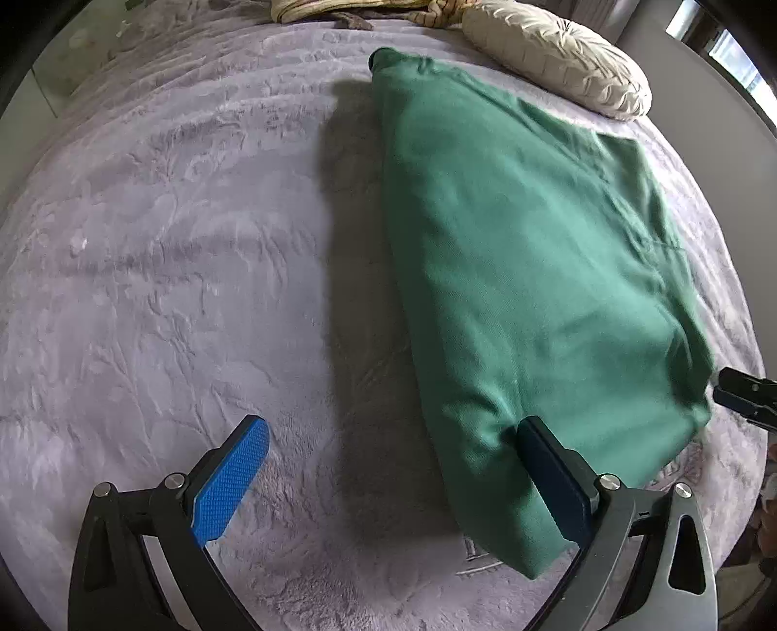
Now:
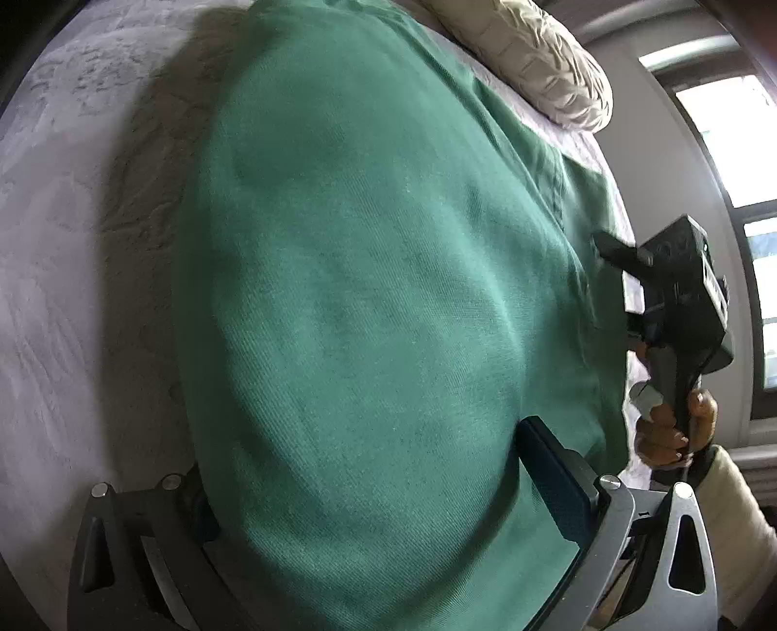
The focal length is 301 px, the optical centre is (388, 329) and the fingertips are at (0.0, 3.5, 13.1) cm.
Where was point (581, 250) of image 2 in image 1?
[627, 194]
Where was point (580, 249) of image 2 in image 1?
[626, 194]
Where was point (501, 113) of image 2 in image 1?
[540, 117]
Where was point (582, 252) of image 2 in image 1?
[629, 195]
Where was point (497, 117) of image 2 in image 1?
[538, 120]
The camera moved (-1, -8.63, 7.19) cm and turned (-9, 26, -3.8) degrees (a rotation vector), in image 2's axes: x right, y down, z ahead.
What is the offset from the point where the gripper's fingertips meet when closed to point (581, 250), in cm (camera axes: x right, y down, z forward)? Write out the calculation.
Same point in image 1: (627, 194)
Lens distortion: too large to triangulate
Estimated depth ≈ 17.6 cm
Right of the camera ≈ 13.6 cm
Down from the camera ≈ -5.6 cm
Offset = (right, down, depth) - fingertips = (13.6, -5.6, 17.6) - (0.0, 3.5, 13.1) = (13.6, -9.1, 4.5) cm
Between the fingers? no
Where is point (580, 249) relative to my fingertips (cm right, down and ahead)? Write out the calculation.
Same point in image 1: (626, 194)
Lens distortion: too large to triangulate
Estimated depth ≈ 17.5 cm
Right of the camera ≈ 13.5 cm
Down from the camera ≈ -5.6 cm
Offset = (right, down, depth) - fingertips = (13.5, -5.6, 17.5) - (0.0, 3.5, 13.1) = (13.5, -9.1, 4.4) cm
Between the fingers? no
